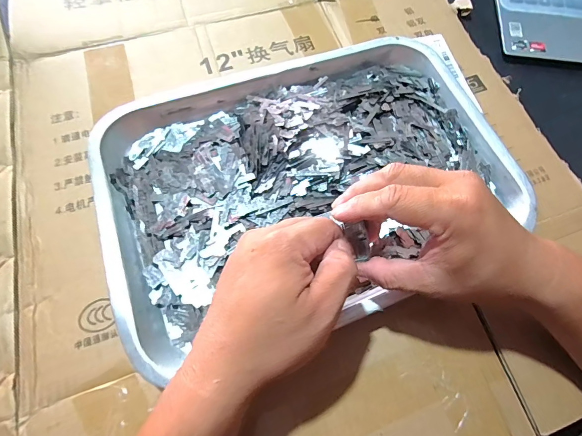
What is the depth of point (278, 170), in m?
0.313
